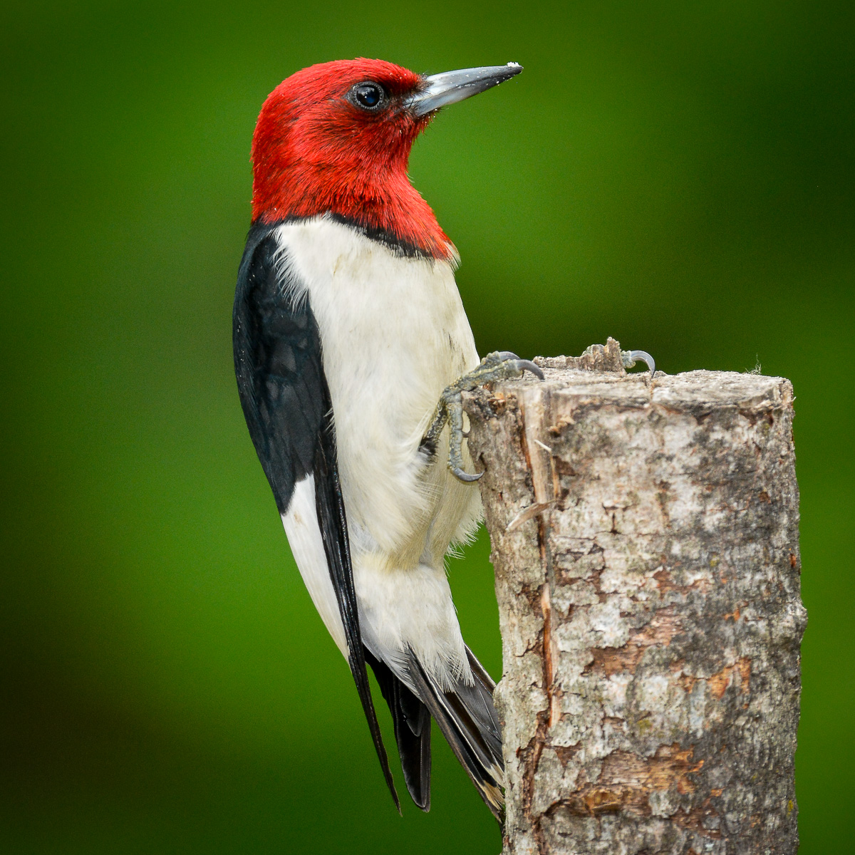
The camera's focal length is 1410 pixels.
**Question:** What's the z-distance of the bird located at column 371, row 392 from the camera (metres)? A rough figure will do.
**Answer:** 0.32

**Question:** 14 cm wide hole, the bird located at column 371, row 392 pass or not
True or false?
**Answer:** True

